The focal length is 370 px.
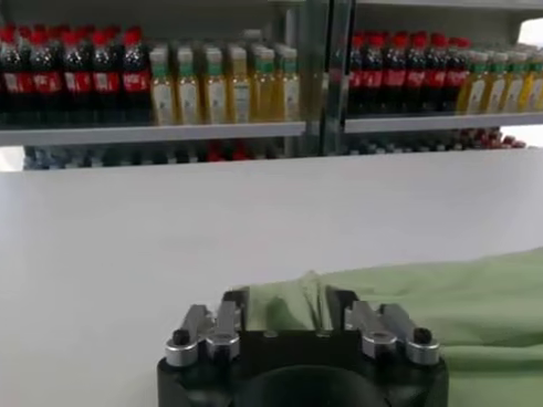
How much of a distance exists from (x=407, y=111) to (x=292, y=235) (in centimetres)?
96.3

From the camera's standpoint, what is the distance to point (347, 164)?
21.77 inches

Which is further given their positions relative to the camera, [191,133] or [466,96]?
[466,96]

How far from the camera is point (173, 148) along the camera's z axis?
1.266 meters

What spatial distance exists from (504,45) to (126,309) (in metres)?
1.634

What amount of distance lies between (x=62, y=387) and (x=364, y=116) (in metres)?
1.076

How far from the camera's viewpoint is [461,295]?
0.283m

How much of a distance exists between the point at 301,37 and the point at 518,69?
0.723 m

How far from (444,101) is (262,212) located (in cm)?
102.2

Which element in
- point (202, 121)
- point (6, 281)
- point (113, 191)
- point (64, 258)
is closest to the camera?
point (6, 281)

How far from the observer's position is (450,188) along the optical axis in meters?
0.484

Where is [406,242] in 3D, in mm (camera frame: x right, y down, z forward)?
(133, 39, 361)

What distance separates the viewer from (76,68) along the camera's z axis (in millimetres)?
921

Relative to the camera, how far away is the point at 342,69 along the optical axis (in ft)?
3.077

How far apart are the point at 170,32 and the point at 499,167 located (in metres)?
1.089

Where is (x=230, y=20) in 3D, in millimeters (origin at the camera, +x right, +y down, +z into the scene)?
(-141, -628, 1258)

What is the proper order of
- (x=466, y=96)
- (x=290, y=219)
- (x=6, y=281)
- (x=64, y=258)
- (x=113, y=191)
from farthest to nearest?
1. (x=466, y=96)
2. (x=113, y=191)
3. (x=290, y=219)
4. (x=64, y=258)
5. (x=6, y=281)

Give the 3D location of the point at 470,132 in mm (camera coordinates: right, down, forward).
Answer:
(782, -280, 1437)

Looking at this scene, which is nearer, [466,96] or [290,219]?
[290,219]

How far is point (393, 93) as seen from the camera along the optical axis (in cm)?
113.3

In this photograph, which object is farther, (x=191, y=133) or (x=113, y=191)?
(x=191, y=133)

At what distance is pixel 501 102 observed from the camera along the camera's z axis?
1.226 metres

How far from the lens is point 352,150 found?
1.313m
